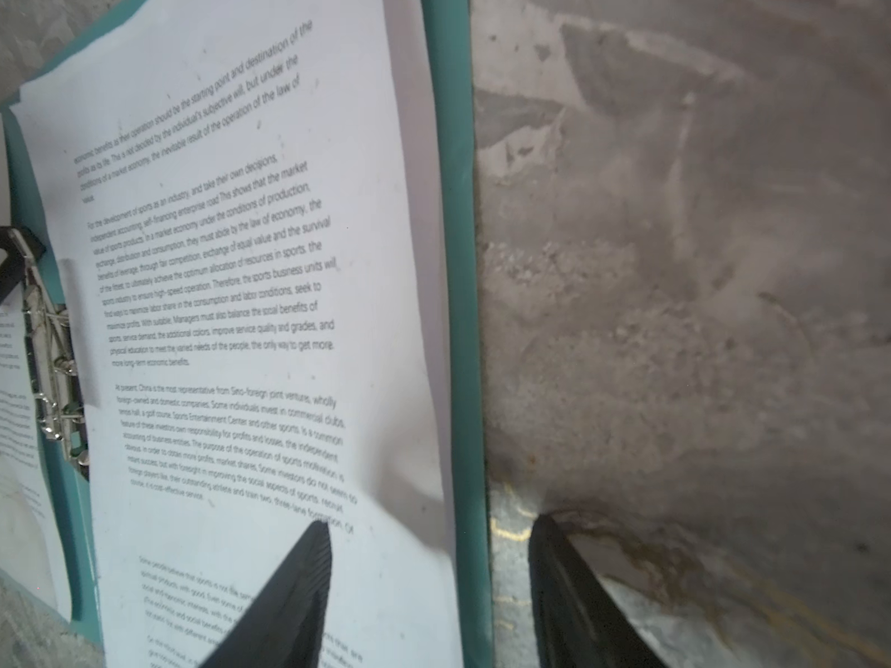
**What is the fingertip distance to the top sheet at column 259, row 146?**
~120 mm

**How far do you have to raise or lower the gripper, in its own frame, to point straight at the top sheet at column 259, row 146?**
up by 82 mm

